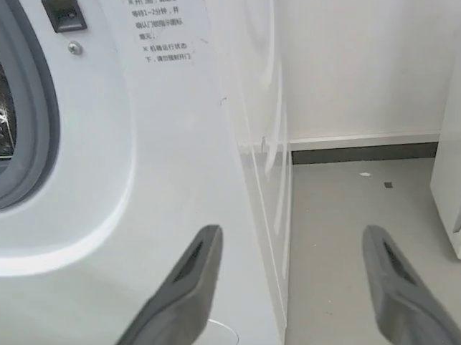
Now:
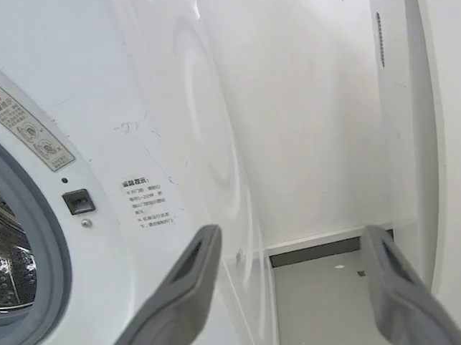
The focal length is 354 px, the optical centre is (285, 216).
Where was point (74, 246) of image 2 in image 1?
[60, 81]
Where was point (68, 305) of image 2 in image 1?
[56, 160]
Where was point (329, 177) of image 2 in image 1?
[376, 68]
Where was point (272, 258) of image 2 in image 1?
[294, 153]
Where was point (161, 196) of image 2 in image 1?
[177, 15]
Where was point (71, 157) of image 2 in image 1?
out of view
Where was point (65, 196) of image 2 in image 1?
[46, 2]
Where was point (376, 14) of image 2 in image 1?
out of view
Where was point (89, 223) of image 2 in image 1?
[79, 49]
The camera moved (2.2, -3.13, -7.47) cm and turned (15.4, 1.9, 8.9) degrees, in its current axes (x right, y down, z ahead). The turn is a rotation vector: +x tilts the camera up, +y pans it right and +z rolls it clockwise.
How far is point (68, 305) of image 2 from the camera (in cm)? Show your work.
In image 1: (56, 160)
Lens distortion: small
Without the rotation = (56, 160) rotated by (-15.4, -1.9, -8.9) degrees = (39, 293)
Shift in x = 39 − 68 = -29 px
Pixels from centre = 39 − 285 = -246 px
Depth = (focal length × move right − pixels from centre × move ahead) ÷ shift = (354 × 2.2 − (-246) × (-7.47)) ÷ (-29) = (778.8 − 1837.62) ÷ (-29) = -1058.82 ÷ (-29) = 36.5 cm
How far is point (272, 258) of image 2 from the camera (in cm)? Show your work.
In image 1: (294, 153)
Lens distortion: small
Without the rotation = (294, 153) rotated by (-15.4, -1.9, -8.9) degrees = (280, 249)
Shift in y = 249 − 258 = -9 px, too small to triangulate
Depth ≈ 97.2 cm
